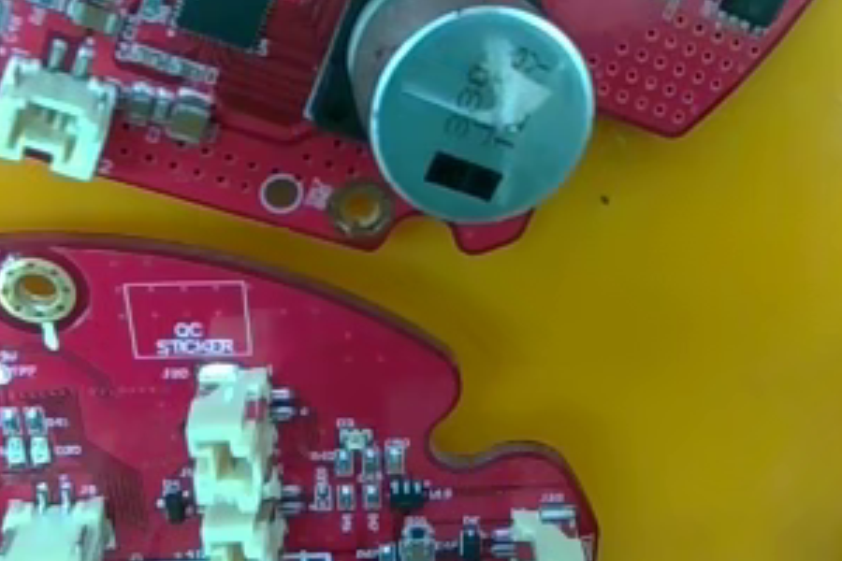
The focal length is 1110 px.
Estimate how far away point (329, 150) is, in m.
0.092
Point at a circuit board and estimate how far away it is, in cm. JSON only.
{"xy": [49, 453], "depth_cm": 9.6}
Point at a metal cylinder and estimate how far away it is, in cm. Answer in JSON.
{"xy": [456, 91], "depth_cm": 7.5}
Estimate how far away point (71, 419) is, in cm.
9.5
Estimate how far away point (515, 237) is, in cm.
10.0
